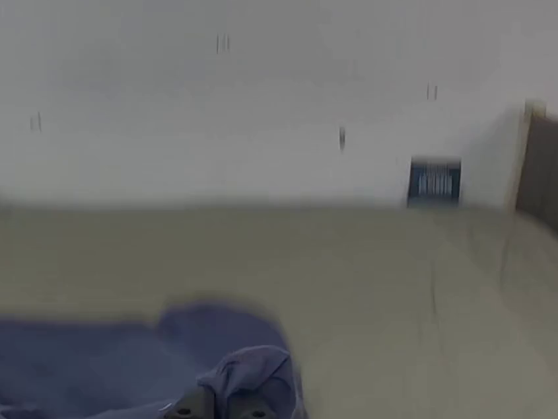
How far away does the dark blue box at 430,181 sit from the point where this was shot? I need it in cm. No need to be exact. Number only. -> 106
